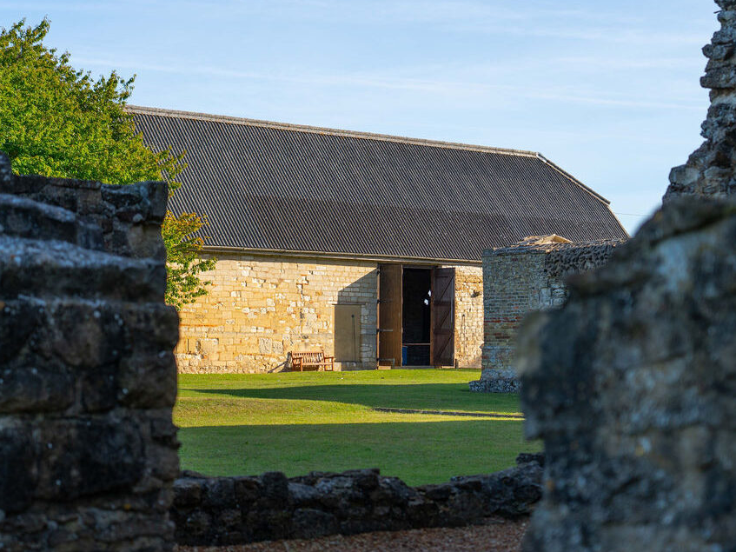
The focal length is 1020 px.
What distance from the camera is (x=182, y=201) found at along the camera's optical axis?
30241 millimetres

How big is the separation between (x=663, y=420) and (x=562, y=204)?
3727cm

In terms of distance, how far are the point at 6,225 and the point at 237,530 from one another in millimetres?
3073

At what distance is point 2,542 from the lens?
4.11 m

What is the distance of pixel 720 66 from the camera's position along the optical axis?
7.22 meters

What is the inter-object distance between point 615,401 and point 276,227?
29.1m

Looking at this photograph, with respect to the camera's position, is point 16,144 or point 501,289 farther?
point 501,289

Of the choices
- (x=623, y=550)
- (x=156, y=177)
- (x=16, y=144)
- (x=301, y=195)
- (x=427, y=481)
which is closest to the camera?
(x=623, y=550)

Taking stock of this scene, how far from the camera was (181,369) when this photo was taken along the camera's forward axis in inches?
1116

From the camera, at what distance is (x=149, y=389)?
14.8 ft

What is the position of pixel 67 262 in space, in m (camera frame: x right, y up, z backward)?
(-1.30, 0.06, -4.41)

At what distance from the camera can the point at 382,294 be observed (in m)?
32.5

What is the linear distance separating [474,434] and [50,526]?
9.80 meters

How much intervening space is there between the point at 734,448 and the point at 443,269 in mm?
31254

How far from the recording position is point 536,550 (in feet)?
8.09

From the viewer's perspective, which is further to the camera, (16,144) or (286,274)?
(286,274)

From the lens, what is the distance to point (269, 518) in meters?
7.00

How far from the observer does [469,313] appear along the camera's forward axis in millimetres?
33487

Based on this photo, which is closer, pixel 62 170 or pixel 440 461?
pixel 440 461

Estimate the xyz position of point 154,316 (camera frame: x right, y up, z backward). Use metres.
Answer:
(-0.95, -0.18, -4.55)

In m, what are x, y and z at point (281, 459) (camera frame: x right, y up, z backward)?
(-0.93, -1.96, -10.92)

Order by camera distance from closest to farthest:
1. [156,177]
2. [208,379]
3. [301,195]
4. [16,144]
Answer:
[16,144], [156,177], [208,379], [301,195]

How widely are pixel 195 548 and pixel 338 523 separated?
41.8 inches
